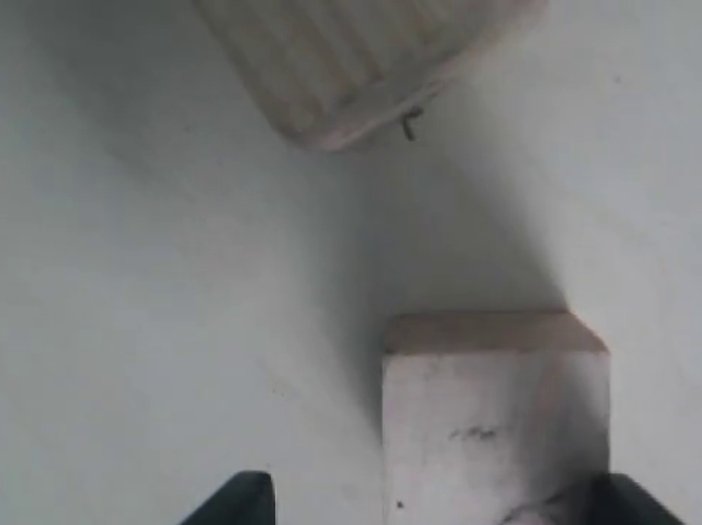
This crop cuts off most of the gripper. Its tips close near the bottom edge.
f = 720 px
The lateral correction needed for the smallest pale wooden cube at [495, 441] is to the right.
